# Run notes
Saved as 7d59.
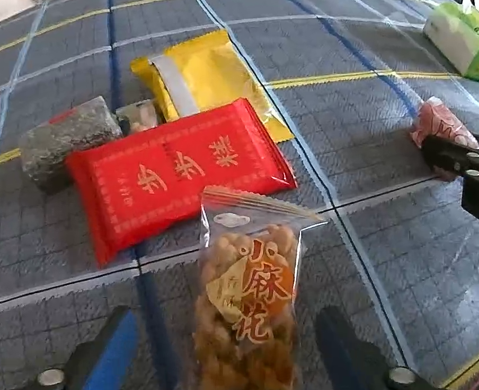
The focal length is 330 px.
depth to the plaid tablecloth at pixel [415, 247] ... 15.5 centimetres
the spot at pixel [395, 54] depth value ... 27.4 centimetres
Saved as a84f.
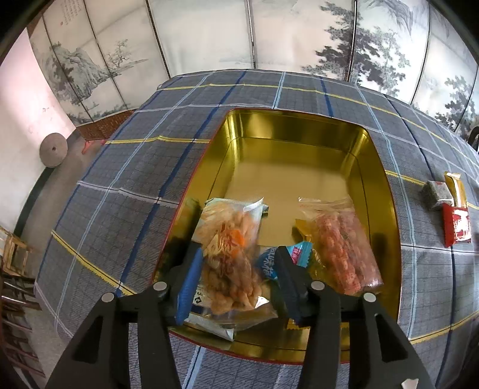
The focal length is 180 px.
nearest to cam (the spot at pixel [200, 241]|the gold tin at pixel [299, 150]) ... The spot at pixel [200, 241]
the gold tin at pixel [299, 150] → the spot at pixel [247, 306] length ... 19.2 centimetres
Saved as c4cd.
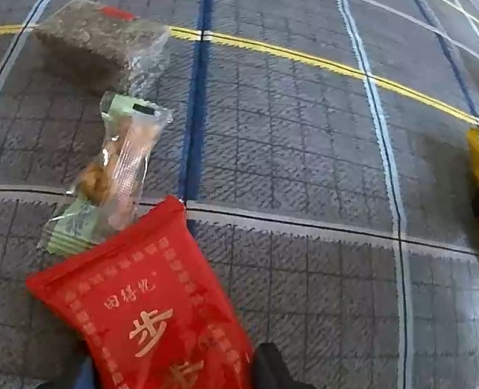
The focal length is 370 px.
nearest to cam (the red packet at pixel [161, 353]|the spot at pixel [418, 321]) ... The red packet at pixel [161, 353]
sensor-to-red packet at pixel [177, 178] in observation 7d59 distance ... 15.5 centimetres
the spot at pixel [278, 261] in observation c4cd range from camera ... 14.4 centimetres
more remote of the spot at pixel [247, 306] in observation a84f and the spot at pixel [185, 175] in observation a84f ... The spot at pixel [185, 175] in observation a84f
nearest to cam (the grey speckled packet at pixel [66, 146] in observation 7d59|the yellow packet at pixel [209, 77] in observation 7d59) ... The grey speckled packet
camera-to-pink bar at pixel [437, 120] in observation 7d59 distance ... 17.7 centimetres
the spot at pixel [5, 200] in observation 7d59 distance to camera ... 16.4 centimetres
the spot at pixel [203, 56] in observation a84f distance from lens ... 74.0 centimetres
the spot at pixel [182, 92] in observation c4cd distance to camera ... 17.2 centimetres
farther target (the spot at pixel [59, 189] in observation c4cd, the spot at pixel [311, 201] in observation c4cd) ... The spot at pixel [311, 201] in observation c4cd
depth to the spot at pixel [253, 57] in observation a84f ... 73.2 centimetres
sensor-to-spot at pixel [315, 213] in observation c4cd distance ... 15.9 centimetres
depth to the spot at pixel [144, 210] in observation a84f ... 19.9 centimetres
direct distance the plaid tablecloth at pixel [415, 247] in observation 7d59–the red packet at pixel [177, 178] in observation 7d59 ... 12.9 centimetres
